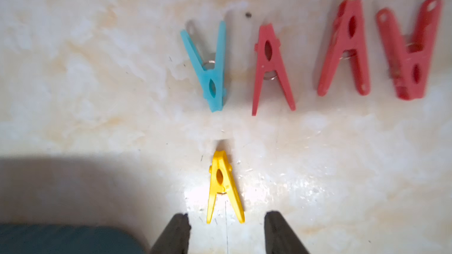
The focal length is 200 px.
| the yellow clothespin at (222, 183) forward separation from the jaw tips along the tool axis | 2.0 inches. |
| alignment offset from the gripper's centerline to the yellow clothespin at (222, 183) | 0.1 inches to the left, then 0.9 inches down. |
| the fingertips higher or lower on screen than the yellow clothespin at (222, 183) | Lower. |
